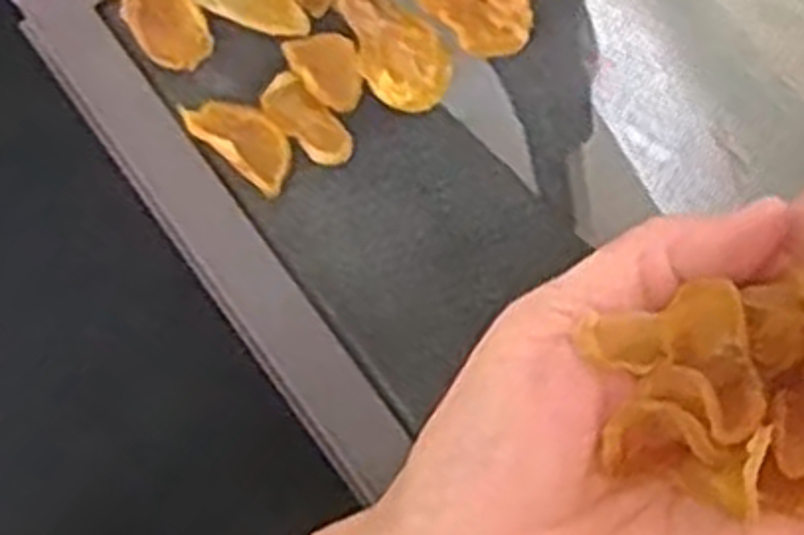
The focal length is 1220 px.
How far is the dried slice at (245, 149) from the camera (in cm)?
33.0
